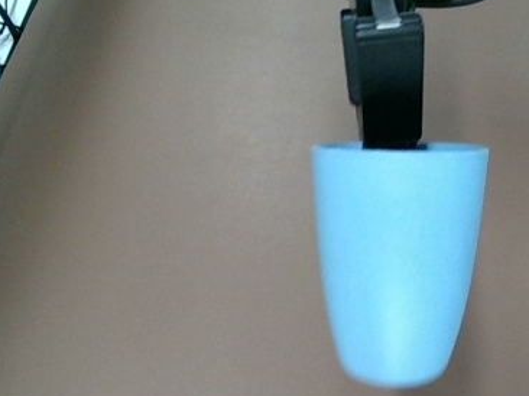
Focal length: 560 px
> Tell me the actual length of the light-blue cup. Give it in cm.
12.8
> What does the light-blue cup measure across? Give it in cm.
8.2
